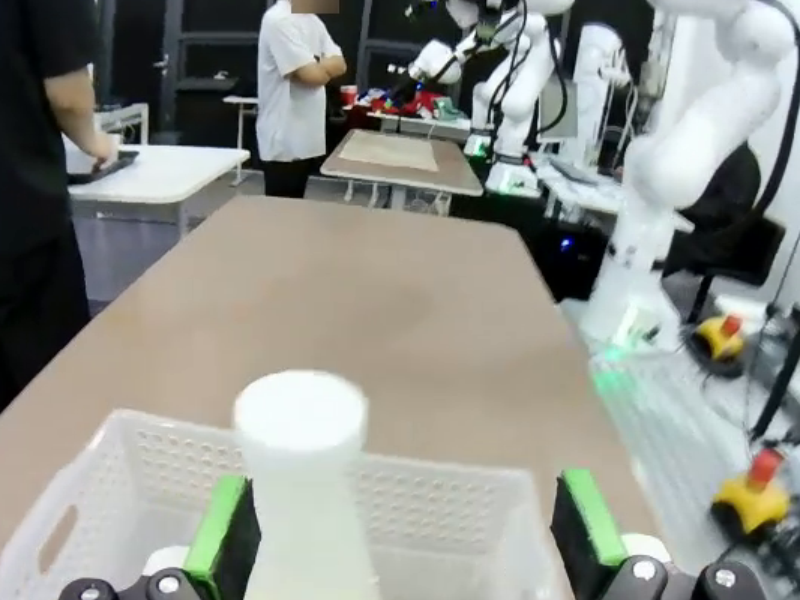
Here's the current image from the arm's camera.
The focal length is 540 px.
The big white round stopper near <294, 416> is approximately 5 cm in width.
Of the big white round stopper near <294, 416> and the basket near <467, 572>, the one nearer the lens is the big white round stopper.
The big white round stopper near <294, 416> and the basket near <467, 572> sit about 22 cm from each other.
